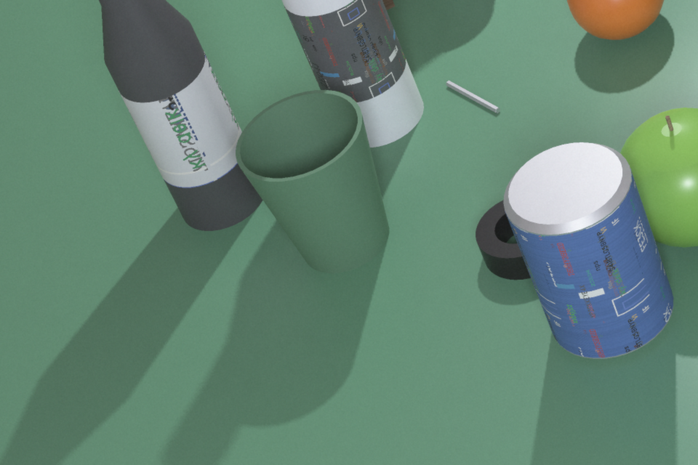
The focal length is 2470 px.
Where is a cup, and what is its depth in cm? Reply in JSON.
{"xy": [326, 196], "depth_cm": 150.8}
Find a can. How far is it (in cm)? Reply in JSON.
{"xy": [590, 250], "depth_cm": 136.9}
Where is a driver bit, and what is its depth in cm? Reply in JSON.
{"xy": [472, 96], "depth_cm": 164.0}
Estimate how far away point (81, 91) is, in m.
1.798
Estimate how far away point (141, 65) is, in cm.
154.2
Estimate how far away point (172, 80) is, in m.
1.551
